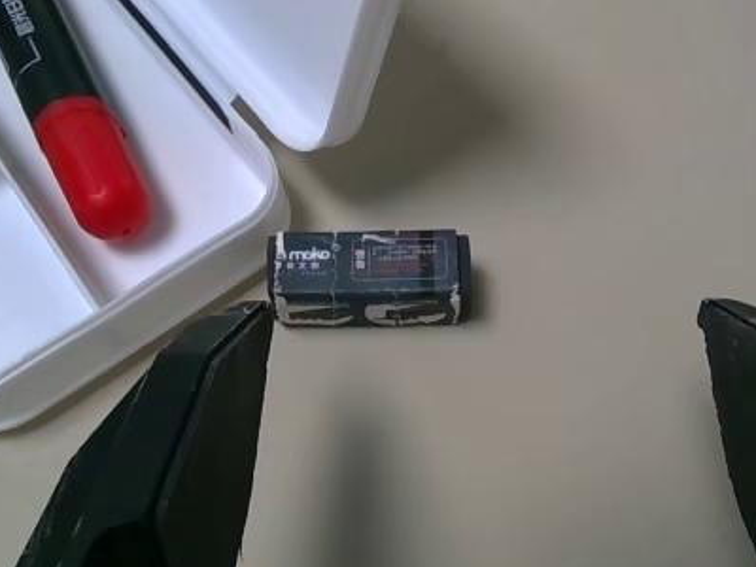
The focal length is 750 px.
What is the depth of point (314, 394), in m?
0.154
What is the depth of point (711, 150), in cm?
18.4
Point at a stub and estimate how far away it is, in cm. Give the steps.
Location: (329, 276)
Opposite edges: (269, 278), (469, 278)
Apparent size = 469 - 269 = 200 px
True size ≈ 4.1 cm
Distance = focal length * true size / apparent size = 750 * 4.1 / 200 = 15.4 cm
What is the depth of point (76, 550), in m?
0.070
